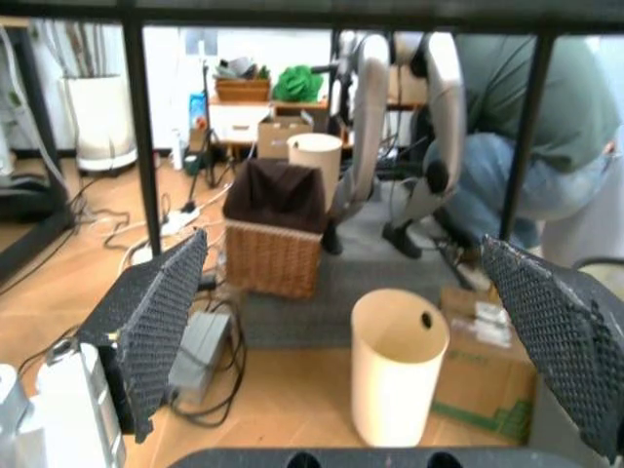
Is point column 319, row 438 further back in the scene than the plain cream bin at pixel column 395, row 365? Answer yes or no.
yes

Check: the wicker basket at pixel column 275, row 243 nearer than 2100 mm to camera? Answer yes or no.
yes

point column 122, row 166 vs point column 258, row 362, which is further away
Point column 122, row 166 lies farther out.

Is point column 522, row 398 in front of point column 442, row 210, as seen from the camera? Answer yes or no.
yes

Give the depth of point column 479, row 223 relative to the camera. (Unit: mm)
It's roughly 1316 mm from the lens.

What's the distance from my viewpoint to point column 225, row 81 in mm?
It's about 2219 mm away.

Please estimate how far the plain cream bin at pixel column 395, row 365 lies from the wicker basket at pixel column 275, row 243. (Unit: mm)
Just about 481 mm.

